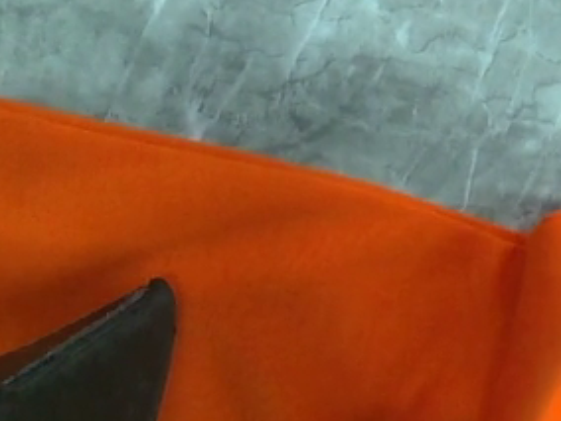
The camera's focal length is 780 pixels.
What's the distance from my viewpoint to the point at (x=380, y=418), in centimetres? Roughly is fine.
Its depth is about 17 centimetres.
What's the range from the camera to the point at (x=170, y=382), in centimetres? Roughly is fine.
Maybe 16 centimetres.
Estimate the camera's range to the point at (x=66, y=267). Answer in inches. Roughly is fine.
6 inches or so.
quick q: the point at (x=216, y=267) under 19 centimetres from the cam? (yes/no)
yes
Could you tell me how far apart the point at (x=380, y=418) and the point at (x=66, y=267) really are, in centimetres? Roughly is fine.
My estimate is 7 centimetres.
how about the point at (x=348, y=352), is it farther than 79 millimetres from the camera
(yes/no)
yes
